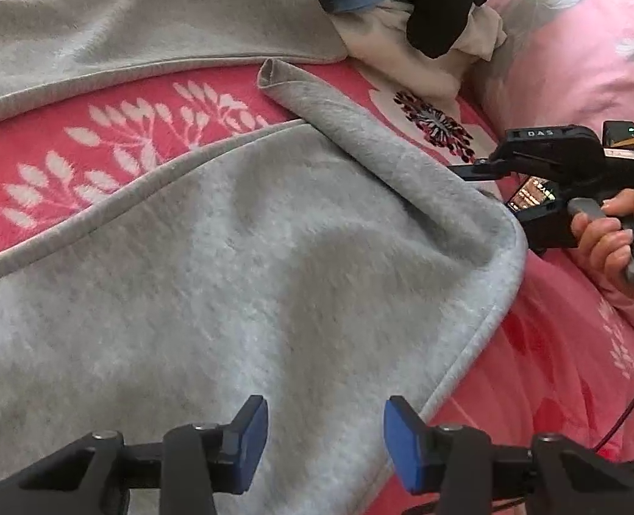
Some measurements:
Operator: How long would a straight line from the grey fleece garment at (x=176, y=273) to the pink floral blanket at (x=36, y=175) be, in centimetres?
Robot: 9.7 centimetres.
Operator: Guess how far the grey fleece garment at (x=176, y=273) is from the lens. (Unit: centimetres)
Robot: 20.8 centimetres.
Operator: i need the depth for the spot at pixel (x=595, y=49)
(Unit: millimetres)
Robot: 473 millimetres.
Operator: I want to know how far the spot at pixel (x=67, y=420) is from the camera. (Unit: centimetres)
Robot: 14.3 centimetres.
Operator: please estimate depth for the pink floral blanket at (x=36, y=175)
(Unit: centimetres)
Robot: 20.4 centimetres.
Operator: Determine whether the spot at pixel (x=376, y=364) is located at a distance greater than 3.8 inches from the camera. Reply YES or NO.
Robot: YES.
